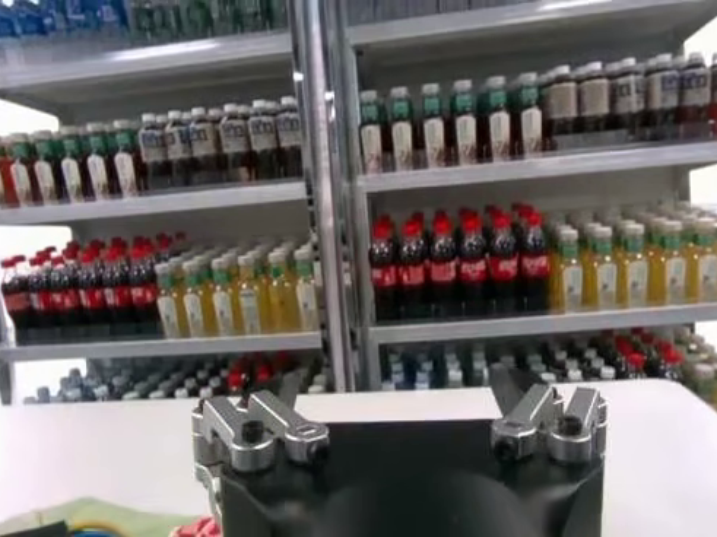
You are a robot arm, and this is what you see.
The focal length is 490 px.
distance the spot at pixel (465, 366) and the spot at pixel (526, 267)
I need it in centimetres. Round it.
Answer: 32
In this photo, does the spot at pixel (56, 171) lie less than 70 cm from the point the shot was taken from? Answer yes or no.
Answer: No
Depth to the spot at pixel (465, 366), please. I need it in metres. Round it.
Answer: 1.24
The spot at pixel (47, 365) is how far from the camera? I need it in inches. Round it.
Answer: 83
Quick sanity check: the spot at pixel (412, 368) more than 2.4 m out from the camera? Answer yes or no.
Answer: No
